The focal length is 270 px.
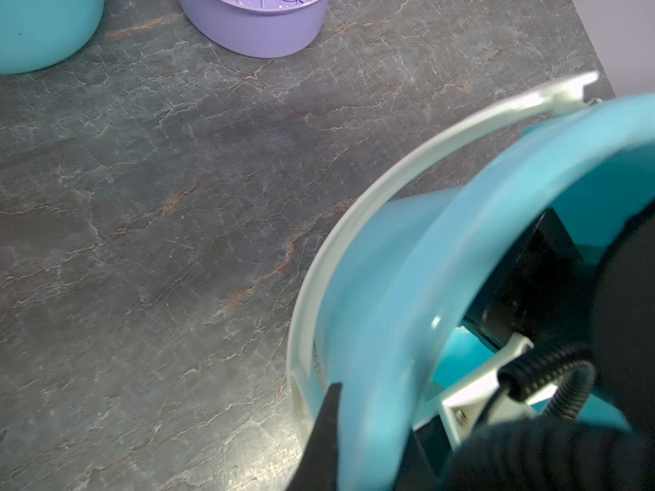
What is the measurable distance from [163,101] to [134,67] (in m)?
0.041

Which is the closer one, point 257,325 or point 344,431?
point 344,431

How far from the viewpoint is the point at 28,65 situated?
0.254 m

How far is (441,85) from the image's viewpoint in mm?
352

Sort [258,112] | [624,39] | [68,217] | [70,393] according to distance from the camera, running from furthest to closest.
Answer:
[624,39]
[258,112]
[68,217]
[70,393]

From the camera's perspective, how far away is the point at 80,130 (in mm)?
267

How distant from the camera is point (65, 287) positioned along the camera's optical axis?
24.5cm

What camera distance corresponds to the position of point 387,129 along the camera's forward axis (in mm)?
325

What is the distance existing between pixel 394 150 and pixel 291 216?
0.475ft

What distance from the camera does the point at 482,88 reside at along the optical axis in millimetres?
366

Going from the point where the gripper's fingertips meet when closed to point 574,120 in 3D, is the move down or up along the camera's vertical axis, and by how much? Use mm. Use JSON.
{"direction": "up", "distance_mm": 78}

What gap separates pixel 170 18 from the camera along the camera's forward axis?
0.985 feet

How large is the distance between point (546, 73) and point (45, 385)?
0.680 meters

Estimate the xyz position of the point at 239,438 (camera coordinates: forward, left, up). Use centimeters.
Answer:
(24.6, 7.3, -15.4)

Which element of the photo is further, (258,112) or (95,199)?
(258,112)

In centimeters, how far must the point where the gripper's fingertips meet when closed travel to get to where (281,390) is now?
18.5

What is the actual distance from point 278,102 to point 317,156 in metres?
0.069

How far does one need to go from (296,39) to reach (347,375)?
32.6cm

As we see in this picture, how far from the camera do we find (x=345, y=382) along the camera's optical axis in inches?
2.79

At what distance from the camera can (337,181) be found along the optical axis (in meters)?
0.302

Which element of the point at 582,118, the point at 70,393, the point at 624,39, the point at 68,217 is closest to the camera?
the point at 582,118

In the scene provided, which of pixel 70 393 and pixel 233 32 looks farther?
pixel 233 32

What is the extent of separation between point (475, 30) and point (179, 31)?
1.279 ft

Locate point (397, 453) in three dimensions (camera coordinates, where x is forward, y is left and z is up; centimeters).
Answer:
(5.6, -1.5, -4.0)

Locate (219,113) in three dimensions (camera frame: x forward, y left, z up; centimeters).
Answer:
(29.2, 10.8, 12.7)

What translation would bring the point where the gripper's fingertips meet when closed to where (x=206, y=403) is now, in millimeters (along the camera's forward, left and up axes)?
(151, 110, -76)

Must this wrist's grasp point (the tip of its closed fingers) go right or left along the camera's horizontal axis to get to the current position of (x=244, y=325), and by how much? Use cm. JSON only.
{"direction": "left", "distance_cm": 8.4}
